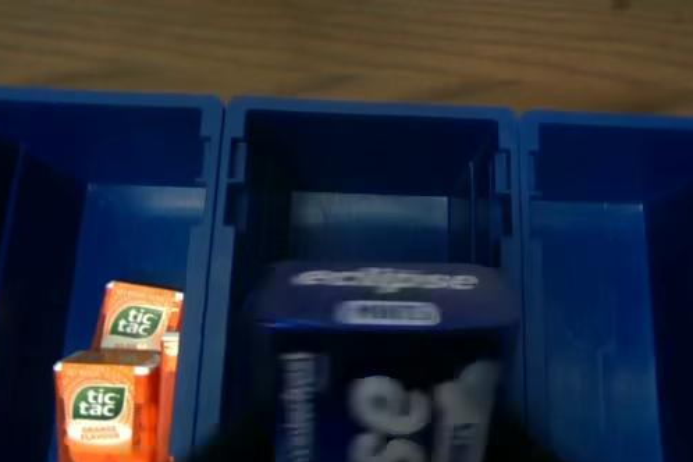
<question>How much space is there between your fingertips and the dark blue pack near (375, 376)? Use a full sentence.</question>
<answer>The gap between the jaw tips and the dark blue pack near (375, 376) is about 23 mm.</answer>
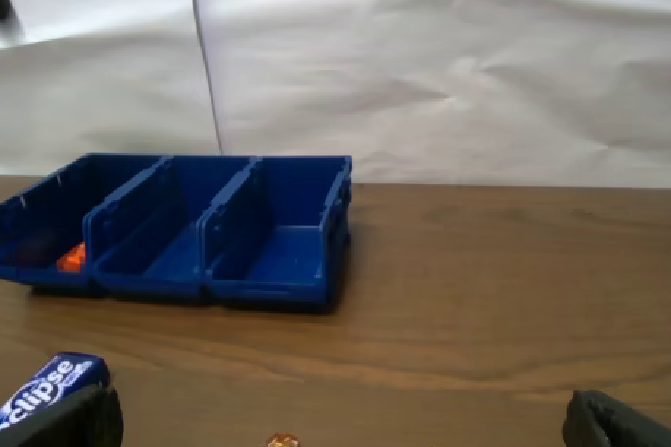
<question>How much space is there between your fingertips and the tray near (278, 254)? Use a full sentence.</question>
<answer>The gap between the jaw tips and the tray near (278, 254) is about 377 mm.</answer>
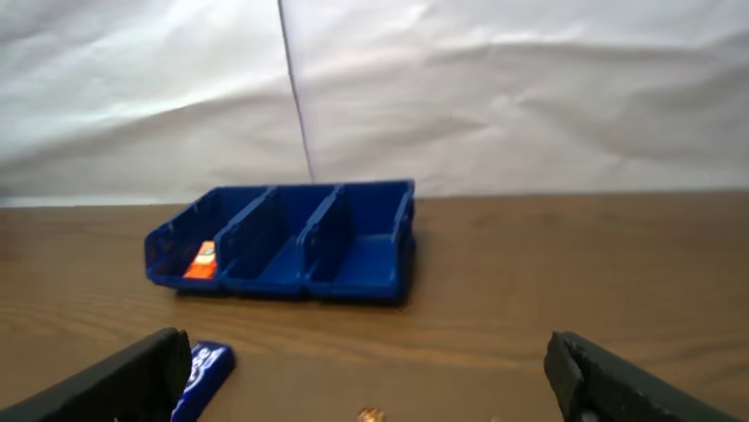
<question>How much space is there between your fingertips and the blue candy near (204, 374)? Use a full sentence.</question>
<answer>The gap between the jaw tips and the blue candy near (204, 374) is about 277 mm.</answer>
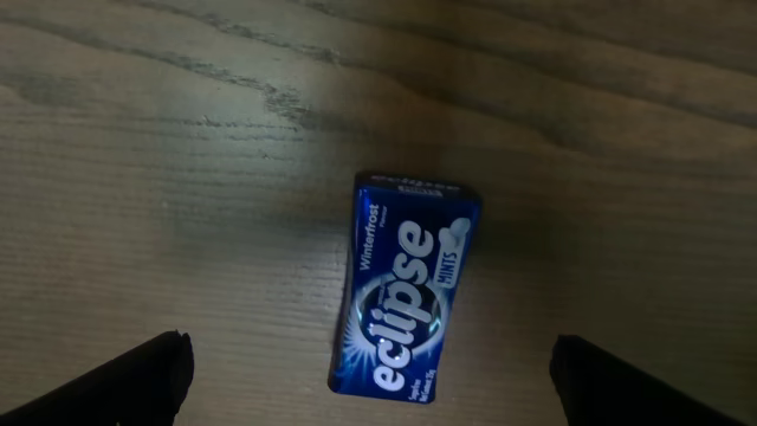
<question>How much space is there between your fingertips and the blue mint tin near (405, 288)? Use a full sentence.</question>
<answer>The gap between the jaw tips and the blue mint tin near (405, 288) is about 22 mm.</answer>
